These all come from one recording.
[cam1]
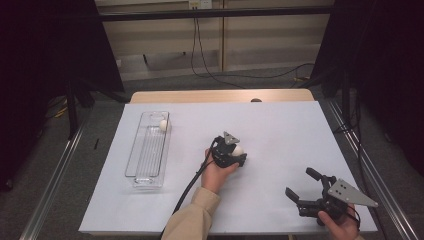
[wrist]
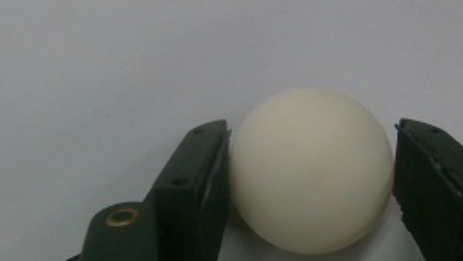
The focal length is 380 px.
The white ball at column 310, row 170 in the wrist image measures 34 mm across.
